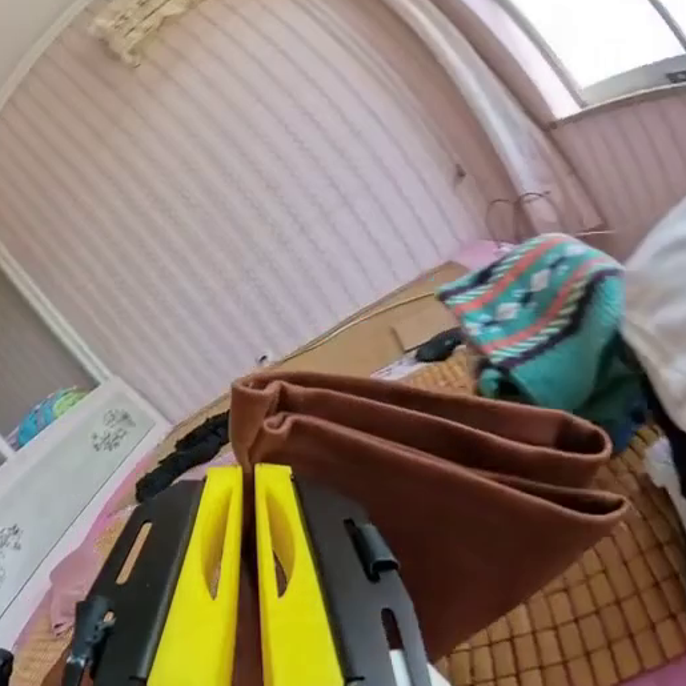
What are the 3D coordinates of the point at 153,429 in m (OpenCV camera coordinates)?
(-1.304, 0.552, 2.311)

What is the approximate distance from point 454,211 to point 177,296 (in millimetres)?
1690

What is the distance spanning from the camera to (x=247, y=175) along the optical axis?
2.036m

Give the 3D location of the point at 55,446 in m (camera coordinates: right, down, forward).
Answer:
(-1.577, 0.482, 1.593)

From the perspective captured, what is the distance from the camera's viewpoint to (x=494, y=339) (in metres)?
0.595

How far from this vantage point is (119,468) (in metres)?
1.876

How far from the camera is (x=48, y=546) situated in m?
1.194

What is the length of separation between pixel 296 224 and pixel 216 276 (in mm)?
561

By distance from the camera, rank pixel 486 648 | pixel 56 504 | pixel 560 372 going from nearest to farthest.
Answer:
pixel 486 648
pixel 560 372
pixel 56 504

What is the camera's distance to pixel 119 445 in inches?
78.20

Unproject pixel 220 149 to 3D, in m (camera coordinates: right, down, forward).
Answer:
(-0.611, -1.134, 1.989)

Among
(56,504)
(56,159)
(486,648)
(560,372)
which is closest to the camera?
(486,648)

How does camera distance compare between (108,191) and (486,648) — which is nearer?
(486,648)

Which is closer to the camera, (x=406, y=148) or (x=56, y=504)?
(x=56, y=504)

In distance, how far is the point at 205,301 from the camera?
7.343 ft

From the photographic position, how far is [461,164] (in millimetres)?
1998

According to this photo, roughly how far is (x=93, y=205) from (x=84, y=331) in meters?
0.893

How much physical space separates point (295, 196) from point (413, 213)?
0.640m

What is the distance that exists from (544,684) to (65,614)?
133.9 cm

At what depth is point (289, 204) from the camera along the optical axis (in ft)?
6.855

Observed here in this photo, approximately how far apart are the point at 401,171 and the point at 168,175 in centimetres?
128.9

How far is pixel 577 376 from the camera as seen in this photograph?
50.5 cm
